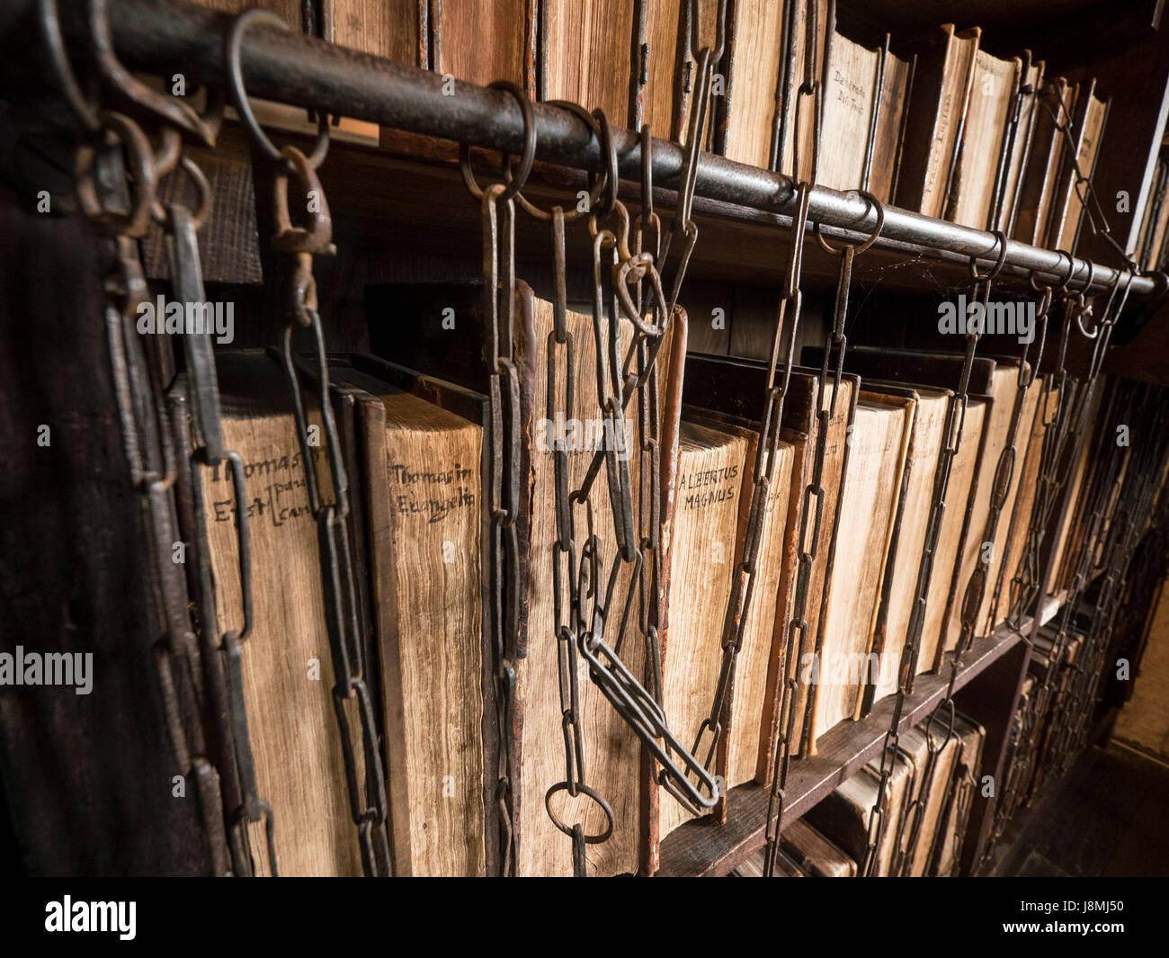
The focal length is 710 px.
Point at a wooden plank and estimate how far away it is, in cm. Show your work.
Position in the image: (815, 771)
Edges: (664, 876), (1015, 634)
Apparent size = √((1015 − 664)² + (876 − 634)²) = 426 px
Actual size ≈ 36.0 cm
Depth = focal length × actual size ÷ apparent size = 710 × 36.0 ÷ 426 = 60.0 cm
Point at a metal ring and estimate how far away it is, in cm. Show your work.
Position in the image: (244, 96)
Edges: (233, 22), (314, 168)
Apparent size = √((314 − 233)² + (168 − 22)²) = 167 px
Actual size ≈ 5.7 cm
Depth = focal length × actual size ÷ apparent size = 710 × 5.7 ÷ 167 = 24.2 cm
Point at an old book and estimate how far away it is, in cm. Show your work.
Position in the image: (539, 559)
Edges: (478, 288), (604, 872)
Apparent size = √((604 − 478)² + (872 − 288)²) = 597 px
Actual size ≈ 36.5 cm
Depth = focal length × actual size ÷ apparent size = 710 × 36.5 ÷ 597 = 43.4 cm
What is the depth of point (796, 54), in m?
0.463
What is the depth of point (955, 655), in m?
0.769
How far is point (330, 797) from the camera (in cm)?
38.2
